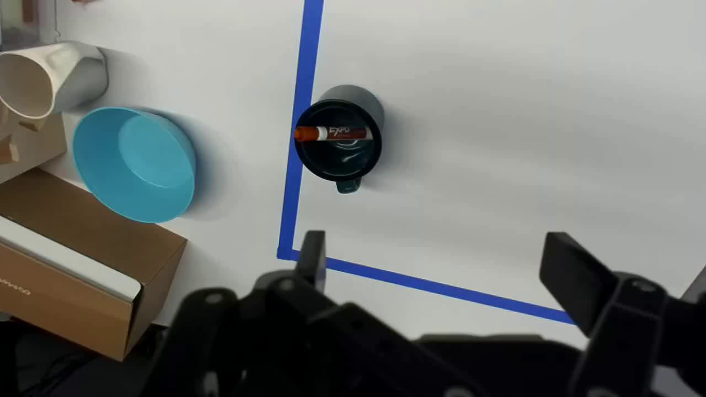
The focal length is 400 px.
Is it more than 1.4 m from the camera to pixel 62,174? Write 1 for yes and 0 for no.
0
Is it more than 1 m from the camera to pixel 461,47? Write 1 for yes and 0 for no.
0
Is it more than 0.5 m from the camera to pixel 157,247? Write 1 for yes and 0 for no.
1
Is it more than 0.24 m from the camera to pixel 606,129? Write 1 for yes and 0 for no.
1
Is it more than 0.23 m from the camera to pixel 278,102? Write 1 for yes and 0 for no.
1
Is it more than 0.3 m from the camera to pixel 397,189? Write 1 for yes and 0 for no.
1
